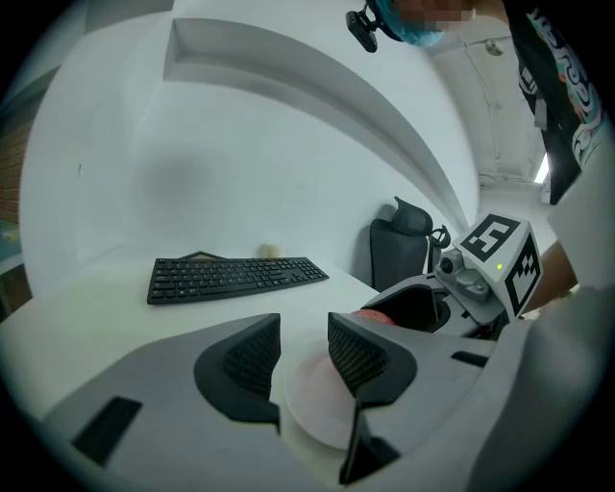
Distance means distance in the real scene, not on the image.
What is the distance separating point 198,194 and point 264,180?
21.4 cm

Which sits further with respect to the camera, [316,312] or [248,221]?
[248,221]

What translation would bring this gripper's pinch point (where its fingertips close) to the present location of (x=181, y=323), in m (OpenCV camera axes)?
(-0.197, 0.065, 0.049)

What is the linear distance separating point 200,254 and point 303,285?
0.33m

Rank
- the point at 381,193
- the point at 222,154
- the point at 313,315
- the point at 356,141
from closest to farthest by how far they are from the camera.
the point at 313,315, the point at 222,154, the point at 356,141, the point at 381,193

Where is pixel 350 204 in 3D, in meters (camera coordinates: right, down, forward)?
(0.189, -0.180, 0.618)

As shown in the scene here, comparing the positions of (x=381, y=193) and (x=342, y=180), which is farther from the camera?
(x=381, y=193)

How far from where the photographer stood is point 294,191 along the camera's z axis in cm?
49.8

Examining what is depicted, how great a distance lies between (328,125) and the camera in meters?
0.48

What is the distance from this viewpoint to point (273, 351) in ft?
0.28

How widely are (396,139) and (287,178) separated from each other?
27.00 inches

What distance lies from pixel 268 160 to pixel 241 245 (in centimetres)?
29.7

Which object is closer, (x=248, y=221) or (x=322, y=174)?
(x=248, y=221)

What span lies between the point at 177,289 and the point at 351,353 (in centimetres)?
29.1

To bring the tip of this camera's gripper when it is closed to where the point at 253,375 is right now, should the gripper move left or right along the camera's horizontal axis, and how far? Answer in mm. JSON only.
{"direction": "left", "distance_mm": 40}

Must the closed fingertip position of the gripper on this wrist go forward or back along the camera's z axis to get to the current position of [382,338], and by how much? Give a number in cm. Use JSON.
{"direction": "back", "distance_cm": 5.3}

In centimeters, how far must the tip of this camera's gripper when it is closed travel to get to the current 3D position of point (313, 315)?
19.6

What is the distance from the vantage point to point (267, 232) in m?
0.49

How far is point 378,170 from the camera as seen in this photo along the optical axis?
64.9 centimetres

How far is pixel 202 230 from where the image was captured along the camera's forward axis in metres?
0.40

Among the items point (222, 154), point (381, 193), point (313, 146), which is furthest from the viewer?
point (381, 193)

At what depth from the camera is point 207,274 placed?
0.27 meters

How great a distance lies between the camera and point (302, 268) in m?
0.44

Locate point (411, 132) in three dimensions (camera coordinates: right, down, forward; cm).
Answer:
(52.3, -56.7, 52.5)

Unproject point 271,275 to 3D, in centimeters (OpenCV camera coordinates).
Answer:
(-9.3, 7.9, 35.9)

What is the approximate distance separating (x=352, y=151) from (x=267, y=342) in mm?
709

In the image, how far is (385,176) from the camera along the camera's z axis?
2.237 feet
